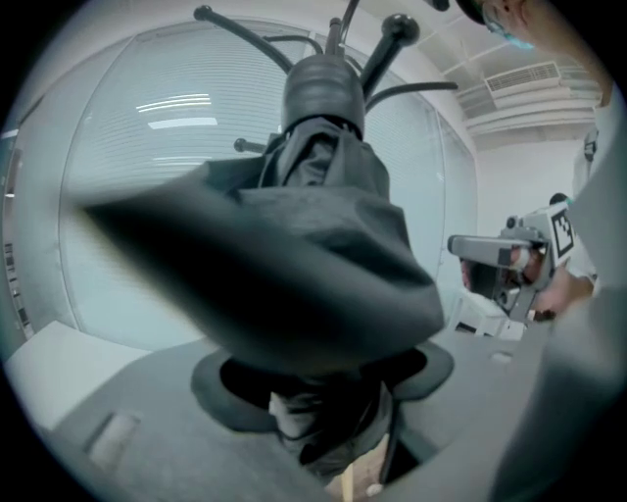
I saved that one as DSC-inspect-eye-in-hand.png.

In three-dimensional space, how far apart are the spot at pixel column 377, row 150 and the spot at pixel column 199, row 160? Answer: 86.6 centimeters.
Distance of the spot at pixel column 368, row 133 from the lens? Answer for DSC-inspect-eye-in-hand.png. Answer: 67.7 centimeters.
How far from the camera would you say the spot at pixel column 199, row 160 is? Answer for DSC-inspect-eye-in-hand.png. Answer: 43.0 centimeters.
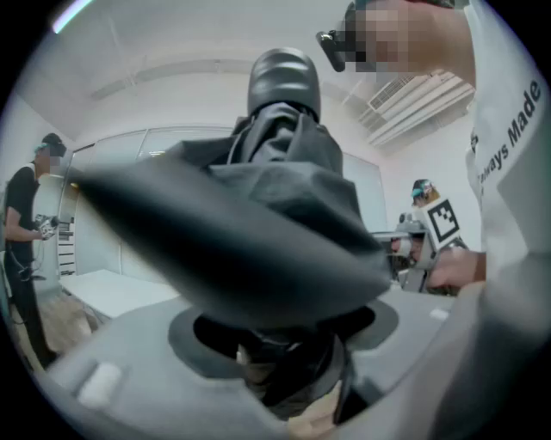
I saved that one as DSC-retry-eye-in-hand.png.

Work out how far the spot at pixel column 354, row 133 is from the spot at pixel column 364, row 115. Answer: 66.0 centimeters.
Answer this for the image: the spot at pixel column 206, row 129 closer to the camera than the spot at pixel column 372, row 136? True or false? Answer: True.
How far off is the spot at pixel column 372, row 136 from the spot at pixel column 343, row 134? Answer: 78.3 centimeters.
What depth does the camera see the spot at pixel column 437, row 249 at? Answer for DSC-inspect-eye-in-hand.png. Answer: 97.3 centimeters.
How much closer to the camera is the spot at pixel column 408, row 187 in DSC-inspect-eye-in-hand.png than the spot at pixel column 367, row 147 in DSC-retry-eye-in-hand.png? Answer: 133.9 centimeters.
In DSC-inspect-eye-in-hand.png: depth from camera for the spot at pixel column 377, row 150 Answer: 70.5 centimeters.
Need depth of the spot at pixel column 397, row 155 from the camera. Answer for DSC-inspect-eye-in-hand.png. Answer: 76.6 centimeters.
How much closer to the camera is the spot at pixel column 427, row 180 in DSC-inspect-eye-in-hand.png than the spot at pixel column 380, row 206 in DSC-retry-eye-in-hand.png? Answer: 119.3 centimeters.
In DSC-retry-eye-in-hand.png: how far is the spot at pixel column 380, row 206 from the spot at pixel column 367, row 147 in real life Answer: 124.9 centimeters.
